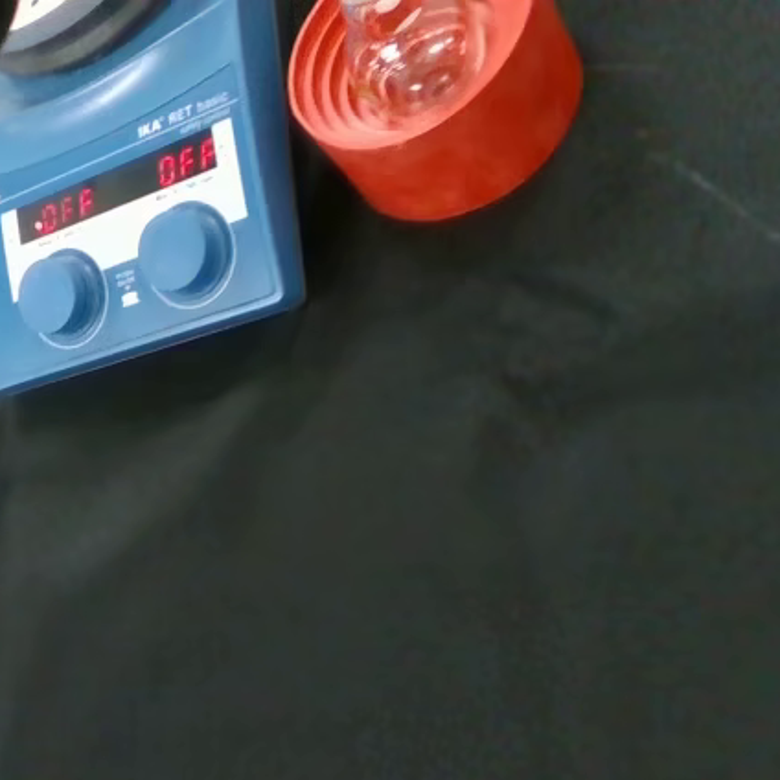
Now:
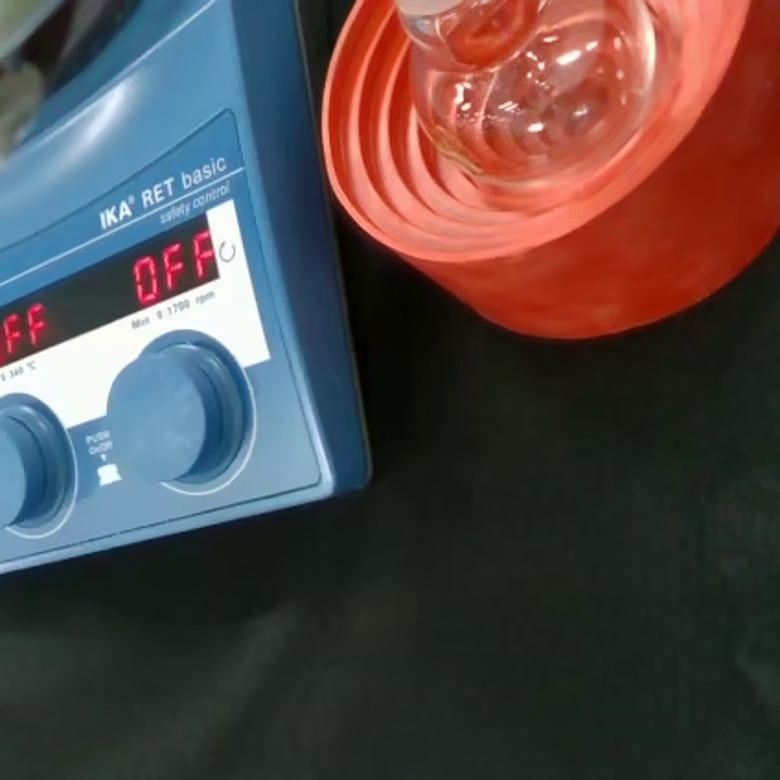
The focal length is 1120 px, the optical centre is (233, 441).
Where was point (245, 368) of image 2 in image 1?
[230, 223]
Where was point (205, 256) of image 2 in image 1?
[208, 154]
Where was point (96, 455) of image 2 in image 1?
[122, 286]
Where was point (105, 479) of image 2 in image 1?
[127, 302]
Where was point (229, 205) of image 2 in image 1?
[227, 121]
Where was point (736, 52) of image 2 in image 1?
[521, 38]
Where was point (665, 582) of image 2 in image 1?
[472, 346]
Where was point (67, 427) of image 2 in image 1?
[102, 269]
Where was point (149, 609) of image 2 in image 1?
[145, 402]
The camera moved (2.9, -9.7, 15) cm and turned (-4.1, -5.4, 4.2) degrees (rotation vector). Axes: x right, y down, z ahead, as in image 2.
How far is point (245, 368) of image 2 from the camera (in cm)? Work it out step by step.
Same point in image 1: (230, 223)
Lens distortion: small
Without the rotation = (230, 223) rotated by (4.1, 5.4, -4.2) degrees = (317, 134)
Parallax in y = 134 − 368 = -234 px
Pixels from centre = 134 − 441 = -307 px
Depth = (focal length × move down − pixels from centre × move ahead) / parallax = (1120 × (-9.7) − (-307) × 15) / (-234) = (-10864 − (-4605)) / (-234) = -6259 / (-234) = 26.7 cm
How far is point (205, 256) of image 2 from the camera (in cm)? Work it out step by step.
Same point in image 1: (208, 154)
Lens distortion: small
Without the rotation = (208, 154) rotated by (4.1, 5.4, -4.2) degrees = (290, 65)
Parallax in y = 65 − 256 = -191 px
Pixels from centre = 65 − 441 = -376 px
Depth = (focal length × move down − pixels from centre × move ahead) / parallax = (1120 × (-9.7) − (-376) × 15) / (-191) = (-10864 − (-5640)) / (-191) = -5224 / (-191) = 27.4 cm
